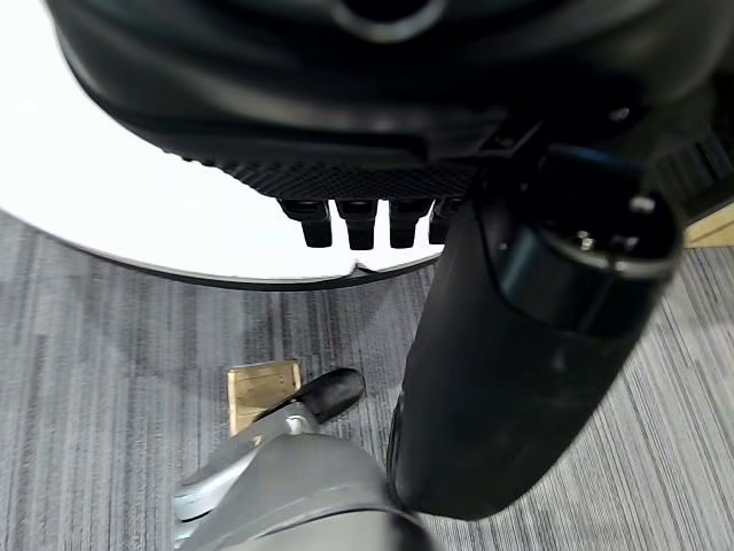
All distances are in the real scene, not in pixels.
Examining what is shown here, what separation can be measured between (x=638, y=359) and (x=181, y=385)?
92.2cm

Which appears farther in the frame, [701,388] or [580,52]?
[701,388]

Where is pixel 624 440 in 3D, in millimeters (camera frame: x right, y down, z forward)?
(485, 303, 700)

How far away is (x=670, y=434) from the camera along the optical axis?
2.356 feet

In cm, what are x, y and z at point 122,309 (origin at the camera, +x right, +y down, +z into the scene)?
(-48.0, 3.6, 63.9)

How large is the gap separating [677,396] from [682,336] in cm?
14.2

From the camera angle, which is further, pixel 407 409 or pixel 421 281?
pixel 421 281

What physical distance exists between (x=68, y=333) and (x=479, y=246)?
0.80 meters

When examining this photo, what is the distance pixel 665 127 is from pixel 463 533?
71.4 centimetres

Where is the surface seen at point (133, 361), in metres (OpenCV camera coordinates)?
(-0.440, 0.126, 0.613)

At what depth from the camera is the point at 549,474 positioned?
0.66 metres

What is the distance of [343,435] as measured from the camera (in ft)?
2.01

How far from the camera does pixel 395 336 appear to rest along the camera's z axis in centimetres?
68.5

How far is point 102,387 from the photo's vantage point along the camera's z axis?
23.32 inches

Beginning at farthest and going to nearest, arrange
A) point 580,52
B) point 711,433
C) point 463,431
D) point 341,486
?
point 711,433 > point 341,486 > point 463,431 > point 580,52

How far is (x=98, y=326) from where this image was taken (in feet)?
2.04

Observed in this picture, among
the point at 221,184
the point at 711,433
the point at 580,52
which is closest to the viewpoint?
the point at 580,52

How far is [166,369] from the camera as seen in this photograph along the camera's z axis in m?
0.62

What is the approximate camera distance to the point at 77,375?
592mm

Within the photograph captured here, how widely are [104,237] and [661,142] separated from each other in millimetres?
375

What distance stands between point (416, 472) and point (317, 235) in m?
0.10

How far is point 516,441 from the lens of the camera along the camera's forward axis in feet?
0.22
